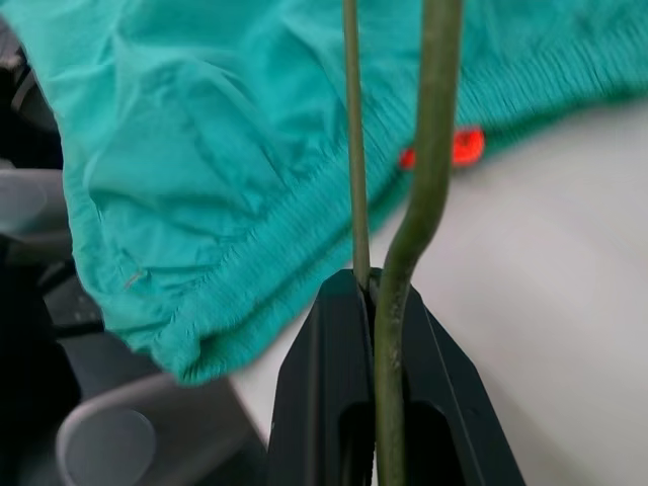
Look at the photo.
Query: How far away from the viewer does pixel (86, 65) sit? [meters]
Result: Approx. 0.193 meters
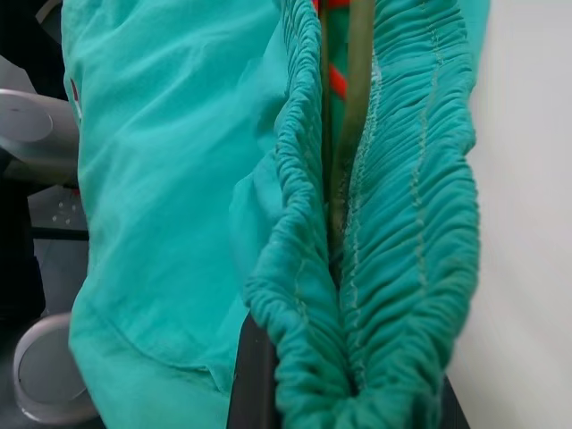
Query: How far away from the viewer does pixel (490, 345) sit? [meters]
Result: Approx. 0.146 meters
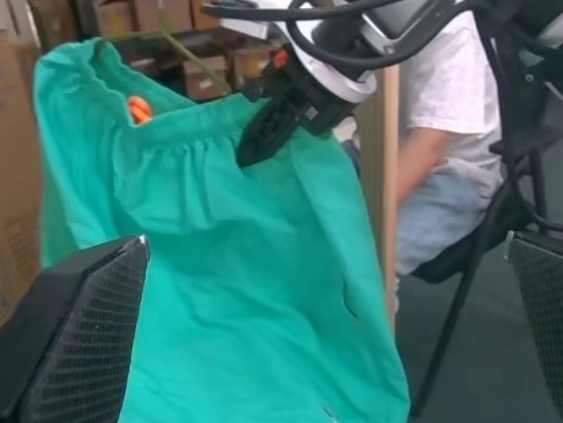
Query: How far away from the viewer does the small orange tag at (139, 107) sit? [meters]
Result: Approx. 0.402 meters
